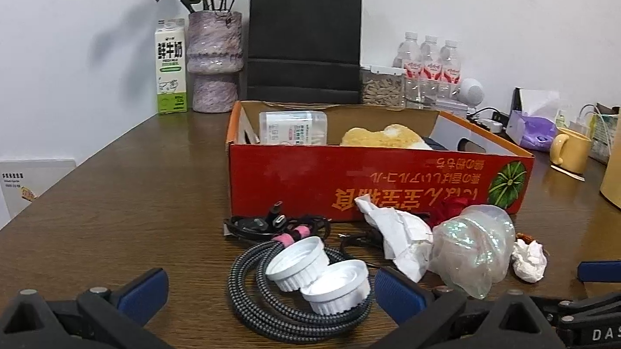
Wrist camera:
closer one? the white paper at (408,237) / the orange-red cardboard box -> the white paper
How broad is the white cap at (297,266)? -> about 3.8 centimeters
please estimate depth for the white cap at (297,266) -> about 18.7 centimeters
